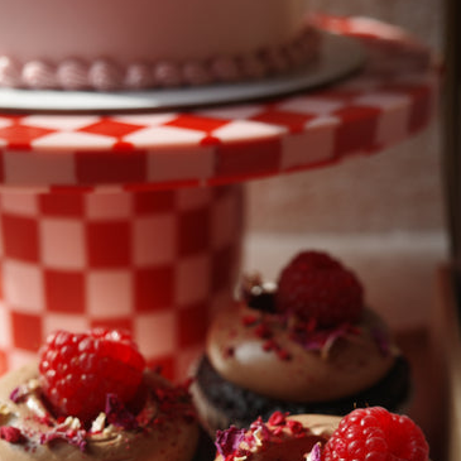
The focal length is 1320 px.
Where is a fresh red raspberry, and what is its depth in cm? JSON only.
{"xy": [89, 370], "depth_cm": 36.3}
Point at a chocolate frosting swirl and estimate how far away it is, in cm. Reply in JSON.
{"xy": [81, 452], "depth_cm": 36.0}
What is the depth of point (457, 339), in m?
0.450
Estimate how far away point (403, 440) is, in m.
0.338
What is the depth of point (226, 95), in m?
0.401
